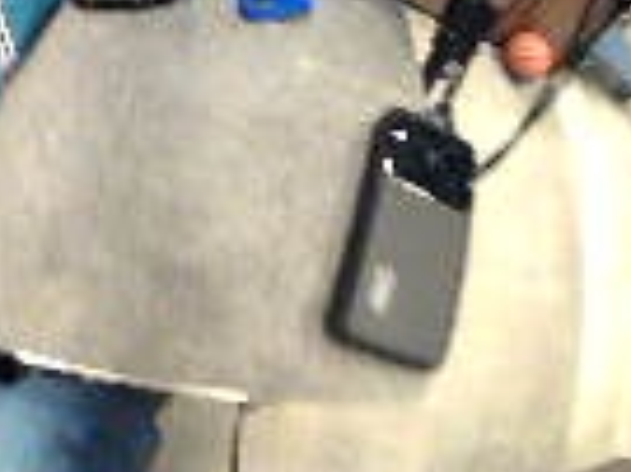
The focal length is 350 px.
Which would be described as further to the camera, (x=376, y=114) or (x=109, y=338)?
(x=376, y=114)

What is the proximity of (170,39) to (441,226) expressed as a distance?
215 millimetres

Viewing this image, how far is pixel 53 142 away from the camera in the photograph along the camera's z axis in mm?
170

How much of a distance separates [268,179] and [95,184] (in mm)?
103

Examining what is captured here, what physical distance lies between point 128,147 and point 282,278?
4.73 inches

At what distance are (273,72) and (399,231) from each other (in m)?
0.133

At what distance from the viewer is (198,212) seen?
19.0 cm

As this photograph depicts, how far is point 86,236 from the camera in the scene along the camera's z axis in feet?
0.545

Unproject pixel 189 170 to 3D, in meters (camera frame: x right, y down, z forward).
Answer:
(-0.072, -0.039, 0.195)

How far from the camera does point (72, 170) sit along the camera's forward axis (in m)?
0.171

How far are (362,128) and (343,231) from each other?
73mm

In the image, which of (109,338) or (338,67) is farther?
(338,67)

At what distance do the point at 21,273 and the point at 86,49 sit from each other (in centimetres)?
16.5

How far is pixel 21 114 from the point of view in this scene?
6.49 inches

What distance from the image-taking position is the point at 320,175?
21.6 cm

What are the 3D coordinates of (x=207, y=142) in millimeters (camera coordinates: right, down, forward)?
(-62, -57, 203)

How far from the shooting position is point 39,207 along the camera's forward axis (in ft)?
0.521

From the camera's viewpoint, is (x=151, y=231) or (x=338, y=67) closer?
(x=151, y=231)

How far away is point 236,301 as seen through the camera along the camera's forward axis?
7.27 inches

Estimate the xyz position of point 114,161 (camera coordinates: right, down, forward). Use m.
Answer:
(-0.115, -0.046, 0.181)

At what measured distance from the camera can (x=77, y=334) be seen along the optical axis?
153 mm
